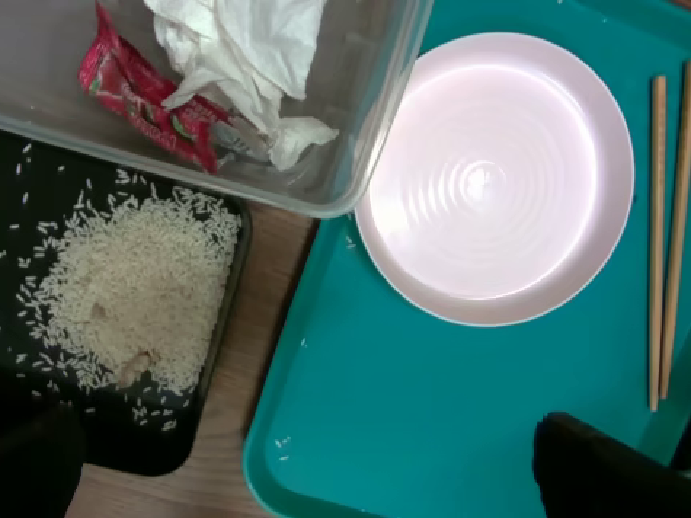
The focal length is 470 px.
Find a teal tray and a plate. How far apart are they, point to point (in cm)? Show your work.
Teal tray: pixel (408, 397), depth ≈ 33.9 cm
Plate: pixel (492, 211), depth ≈ 32.3 cm
Difference in the image plane ≈ 14.3 cm
Depth difference = 33.9 - 32.3 = 1.6 cm
Distance = √(difference in the image plane² + depth difference²) = √(14.3² + 1.6²) = 14.4 cm
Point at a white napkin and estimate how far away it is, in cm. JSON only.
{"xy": [237, 42], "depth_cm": 25.3}
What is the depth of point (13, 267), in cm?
30.6
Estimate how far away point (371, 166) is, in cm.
21.3
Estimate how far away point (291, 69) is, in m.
0.277
